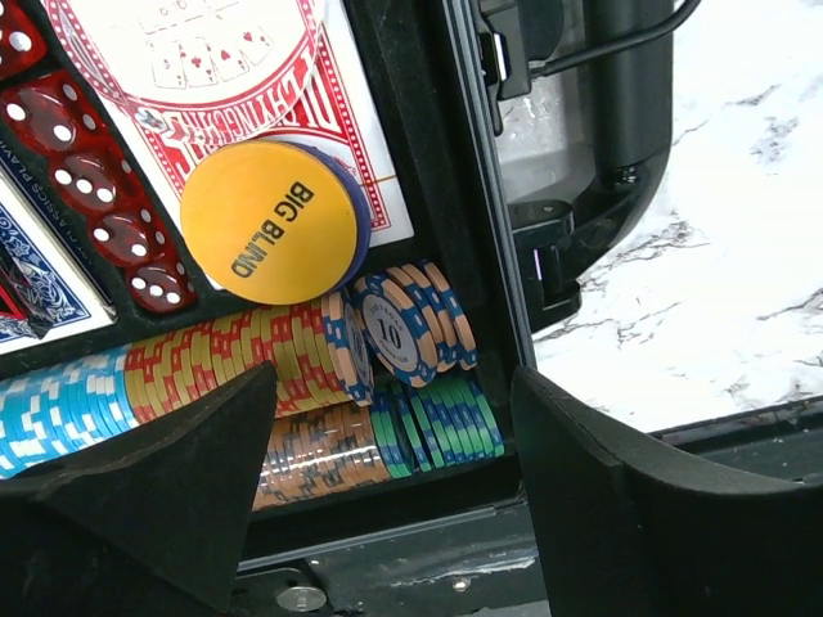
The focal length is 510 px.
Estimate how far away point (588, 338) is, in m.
0.215
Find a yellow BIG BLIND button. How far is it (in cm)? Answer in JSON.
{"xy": [266, 212], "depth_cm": 13.5}
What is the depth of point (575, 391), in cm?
23.3
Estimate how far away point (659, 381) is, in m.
0.233
